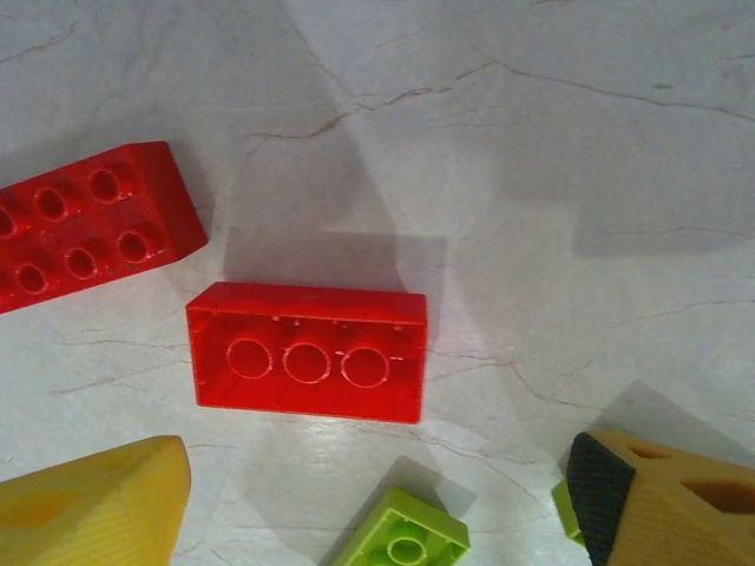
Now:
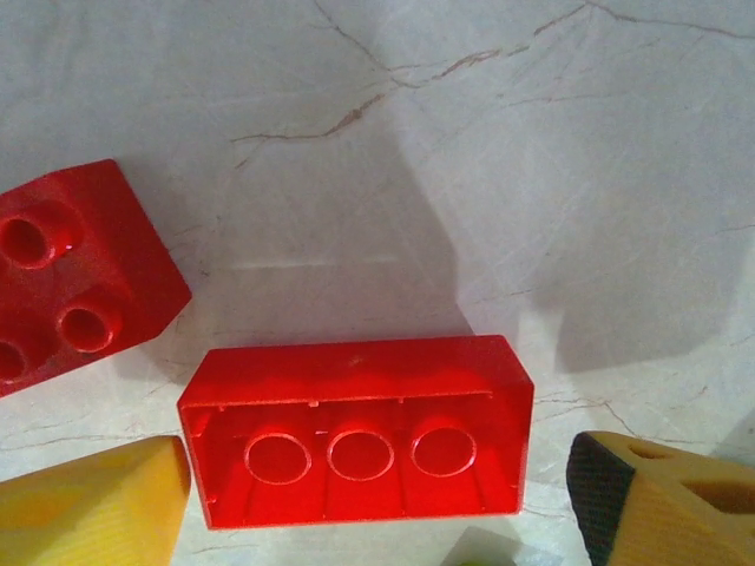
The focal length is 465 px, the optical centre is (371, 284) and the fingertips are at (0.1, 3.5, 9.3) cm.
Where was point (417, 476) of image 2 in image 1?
[344, 386]
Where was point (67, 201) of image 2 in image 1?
[133, 164]
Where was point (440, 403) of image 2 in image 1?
[365, 331]
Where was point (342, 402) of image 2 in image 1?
[295, 319]
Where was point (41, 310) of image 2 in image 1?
[108, 232]
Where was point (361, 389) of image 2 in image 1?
[308, 311]
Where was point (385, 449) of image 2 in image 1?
[323, 359]
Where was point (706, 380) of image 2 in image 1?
[591, 354]
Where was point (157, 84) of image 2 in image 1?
[200, 94]
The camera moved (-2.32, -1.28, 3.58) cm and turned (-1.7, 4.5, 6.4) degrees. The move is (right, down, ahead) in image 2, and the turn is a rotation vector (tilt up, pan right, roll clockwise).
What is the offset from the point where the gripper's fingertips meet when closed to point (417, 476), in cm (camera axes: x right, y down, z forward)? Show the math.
In image 1: (344, 386)
Lens distortion: small
Corrected for the turn = (344, 386) rotated by (1.7, -4.5, -6.4) degrees = (318, 377)
Disparity in x = 318 - 417 = -99 px
Pixels from centre = 318 - 371 = -53 px
Depth = (focal length · move right - pixels from centre · move ahead) / disparity = (465 · (-2.32) - (-53) · 3.58) / (-99) = (-1078.8 - (-189.74)) / (-99) = -889.06 / (-99) = 9.0 cm
Right of the camera = (x - centre x) · depth / focal length = (417 - 371) · 9.0 / 465 = 0.9 cm
Down from the camera = (y - centre y) · depth / focal length = (476 - 284) · 9.0 / 465 = 3.7 cm
From the fingertips = (right, down, depth) - fingertips = (0.9, 3.7, 9.0) - (0.1, 3.5, 9.3) = (0.8, 0.2, -0.3) cm
Would the fingertips close on that exact spot? yes
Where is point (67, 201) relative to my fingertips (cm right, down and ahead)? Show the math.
In image 1: (133, 164)
Lens distortion: small
Corrected for the turn = (133, 164) rotated by (1.7, -4.5, -6.4) degrees = (69, 174)
Disparity in y = 174 - 201 = -27 px
Pixels from centre = 174 - 284 = -110 px
Depth = (focal length · move down - pixels from centre · move ahead) / disparity = (465 · (-1.28) - (-110) · 3.58) / (-27) = (-595.2 - (-393.8)) / (-27) = -201.4 / (-27) = 7.5 cm
Right of the camera = (x - centre x) · depth / focal length = (67 - 371) · 7.5 / 465 = -4.9 cm
Down from the camera = (y - centre y) · depth / focal length = (201 - 284) · 7.5 / 465 = -1.3 cm
From the fingertips = (right, down, depth) - fingertips = (-4.9, -1.3, 7.5) - (0.1, 3.5, 9.3) = (-5.0, -4.8, -1.8) cm
Would the fingertips close on that exact spot? no
